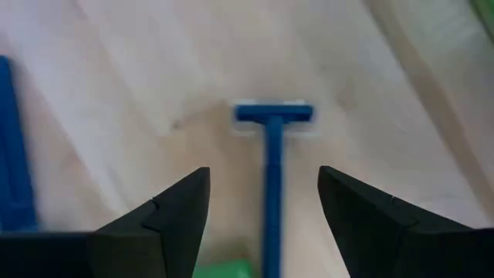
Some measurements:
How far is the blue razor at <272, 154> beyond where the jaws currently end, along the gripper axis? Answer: 21 millimetres
